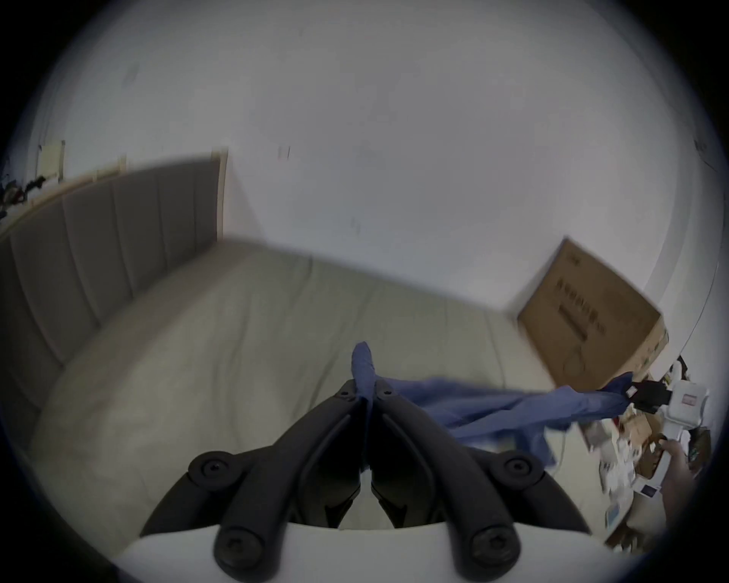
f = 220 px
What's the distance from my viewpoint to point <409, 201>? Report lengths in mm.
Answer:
The range from the camera to point <409, 201> is 726 mm.
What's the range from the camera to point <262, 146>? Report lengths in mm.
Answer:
Point <262, 146> appears at a camera distance of 631 mm.
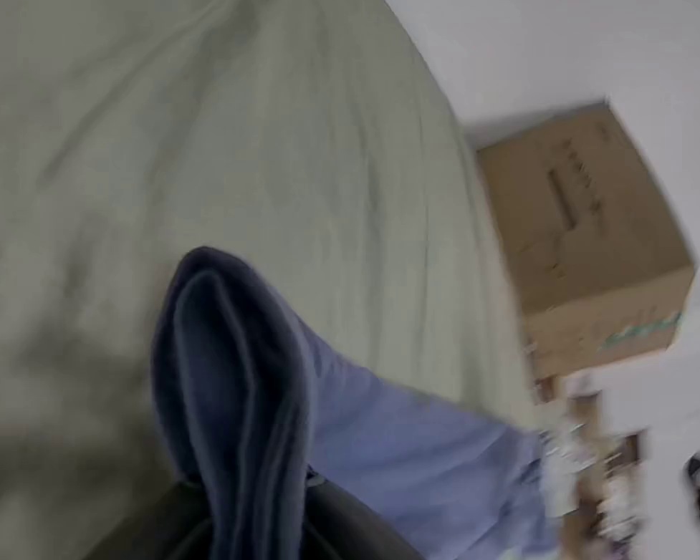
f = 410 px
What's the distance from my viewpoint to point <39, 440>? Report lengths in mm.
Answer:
The range from the camera to point <39, 440> is 71 mm.
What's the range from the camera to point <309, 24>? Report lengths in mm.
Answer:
Point <309, 24> appears at a camera distance of 305 mm.
